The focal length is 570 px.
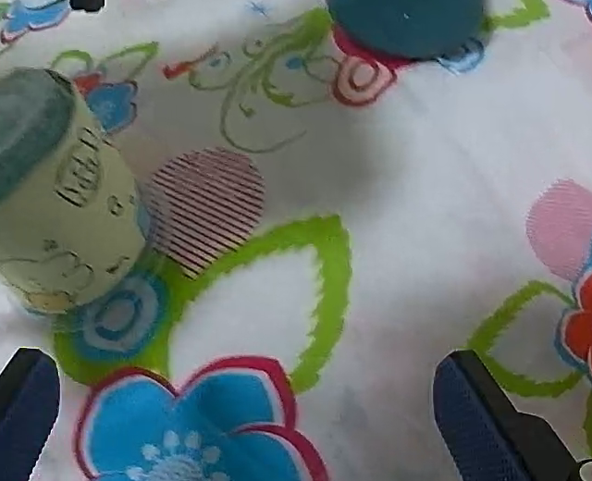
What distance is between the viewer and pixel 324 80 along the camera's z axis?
0.235 meters

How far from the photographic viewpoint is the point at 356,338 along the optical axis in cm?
17.0

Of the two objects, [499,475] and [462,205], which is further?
[462,205]

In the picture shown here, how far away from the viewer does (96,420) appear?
172mm

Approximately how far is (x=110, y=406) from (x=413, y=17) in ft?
0.592

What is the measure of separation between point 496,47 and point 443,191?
0.081 metres

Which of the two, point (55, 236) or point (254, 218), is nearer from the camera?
point (55, 236)

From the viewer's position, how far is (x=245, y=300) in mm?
186

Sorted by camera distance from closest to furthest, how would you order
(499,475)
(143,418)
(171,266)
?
(499,475)
(143,418)
(171,266)

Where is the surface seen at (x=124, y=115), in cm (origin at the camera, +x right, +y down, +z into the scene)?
(-8.0, -5.8, 25.4)

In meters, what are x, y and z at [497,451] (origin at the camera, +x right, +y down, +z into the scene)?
(0.033, 0.035, 0.085)

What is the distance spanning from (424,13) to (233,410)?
16.0 centimetres

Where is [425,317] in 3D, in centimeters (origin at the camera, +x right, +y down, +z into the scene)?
(3.9, 2.3, 16.8)

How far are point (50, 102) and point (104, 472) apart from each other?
0.378 feet

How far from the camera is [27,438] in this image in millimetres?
92

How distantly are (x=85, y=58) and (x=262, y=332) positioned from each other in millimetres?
204

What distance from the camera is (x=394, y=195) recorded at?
0.195 metres

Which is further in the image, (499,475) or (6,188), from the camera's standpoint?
(6,188)

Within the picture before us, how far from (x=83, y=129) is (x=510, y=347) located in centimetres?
14.2

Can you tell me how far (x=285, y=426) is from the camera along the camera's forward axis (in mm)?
159

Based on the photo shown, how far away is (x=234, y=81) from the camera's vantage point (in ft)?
0.814

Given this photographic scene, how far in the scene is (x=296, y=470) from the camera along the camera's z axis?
0.151m

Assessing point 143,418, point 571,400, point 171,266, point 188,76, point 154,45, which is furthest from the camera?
point 154,45
